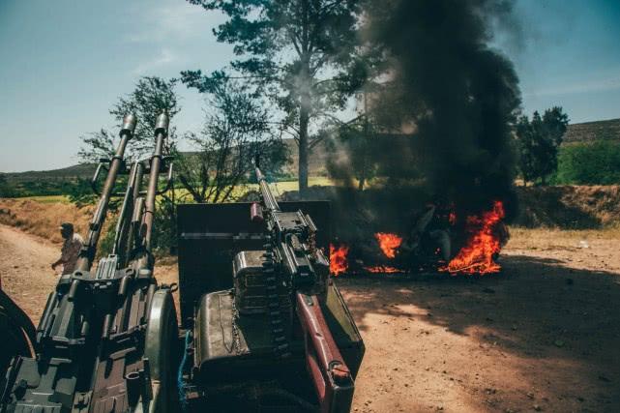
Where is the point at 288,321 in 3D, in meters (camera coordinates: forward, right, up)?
(4.84, -0.26, -1.42)

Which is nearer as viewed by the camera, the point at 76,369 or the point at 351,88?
the point at 76,369

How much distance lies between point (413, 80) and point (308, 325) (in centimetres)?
1700

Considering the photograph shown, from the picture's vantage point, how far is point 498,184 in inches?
629

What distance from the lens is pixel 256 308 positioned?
190 inches

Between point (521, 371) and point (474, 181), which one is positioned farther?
point (474, 181)

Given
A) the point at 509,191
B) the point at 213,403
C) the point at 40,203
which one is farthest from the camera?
the point at 40,203

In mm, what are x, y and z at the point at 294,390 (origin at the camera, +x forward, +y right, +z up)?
(4578, -181, -2150)

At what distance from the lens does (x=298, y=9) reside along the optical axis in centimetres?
1853

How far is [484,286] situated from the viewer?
11617mm

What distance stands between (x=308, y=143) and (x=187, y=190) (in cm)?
642

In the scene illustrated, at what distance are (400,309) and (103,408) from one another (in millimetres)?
7944

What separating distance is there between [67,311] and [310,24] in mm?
18256

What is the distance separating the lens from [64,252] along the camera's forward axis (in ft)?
27.8

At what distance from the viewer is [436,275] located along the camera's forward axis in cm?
1272

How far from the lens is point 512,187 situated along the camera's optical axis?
16.8 meters

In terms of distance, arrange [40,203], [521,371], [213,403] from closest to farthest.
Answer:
1. [213,403]
2. [521,371]
3. [40,203]

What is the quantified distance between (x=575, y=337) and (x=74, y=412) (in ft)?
28.8

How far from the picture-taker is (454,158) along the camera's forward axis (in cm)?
1670

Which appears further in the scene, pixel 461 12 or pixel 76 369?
pixel 461 12

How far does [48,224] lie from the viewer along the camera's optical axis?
23859 mm

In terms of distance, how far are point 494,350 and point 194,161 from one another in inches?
508

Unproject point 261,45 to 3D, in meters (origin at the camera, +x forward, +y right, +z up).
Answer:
(18.38, -2.27, 7.54)
